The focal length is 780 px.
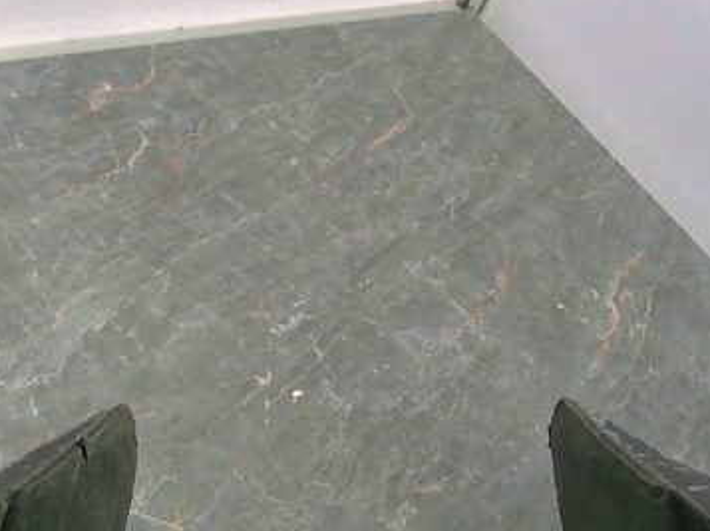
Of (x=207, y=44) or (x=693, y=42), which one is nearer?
(x=207, y=44)

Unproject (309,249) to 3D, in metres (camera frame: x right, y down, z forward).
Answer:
(-0.035, -0.011, 0.605)

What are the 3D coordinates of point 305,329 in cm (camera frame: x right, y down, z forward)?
(-3.5, 4.6, 55.4)

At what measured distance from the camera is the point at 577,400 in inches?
23.79

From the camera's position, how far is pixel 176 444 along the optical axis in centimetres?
46.3

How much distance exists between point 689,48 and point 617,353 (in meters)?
0.353

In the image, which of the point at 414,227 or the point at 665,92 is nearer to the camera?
the point at 414,227

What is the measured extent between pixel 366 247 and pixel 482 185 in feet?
0.540

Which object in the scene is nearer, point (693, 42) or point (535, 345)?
point (535, 345)

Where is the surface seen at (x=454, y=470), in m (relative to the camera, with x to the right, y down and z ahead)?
(0.068, 0.140, 0.522)

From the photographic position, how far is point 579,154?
0.834 m

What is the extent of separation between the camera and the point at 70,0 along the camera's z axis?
65.6 cm

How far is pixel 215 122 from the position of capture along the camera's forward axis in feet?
2.163

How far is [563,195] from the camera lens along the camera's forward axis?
775 mm

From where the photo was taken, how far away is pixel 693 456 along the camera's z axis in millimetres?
611

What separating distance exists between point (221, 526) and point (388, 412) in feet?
0.477

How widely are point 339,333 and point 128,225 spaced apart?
168mm

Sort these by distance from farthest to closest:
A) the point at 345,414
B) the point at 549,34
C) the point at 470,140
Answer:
the point at 549,34 → the point at 470,140 → the point at 345,414

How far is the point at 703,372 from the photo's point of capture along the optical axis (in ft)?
2.235

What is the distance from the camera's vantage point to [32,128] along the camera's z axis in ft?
1.914

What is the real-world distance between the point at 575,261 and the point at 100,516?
64.0 centimetres

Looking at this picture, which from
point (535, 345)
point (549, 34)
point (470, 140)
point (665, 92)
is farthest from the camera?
point (549, 34)

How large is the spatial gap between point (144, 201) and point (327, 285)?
0.148 metres
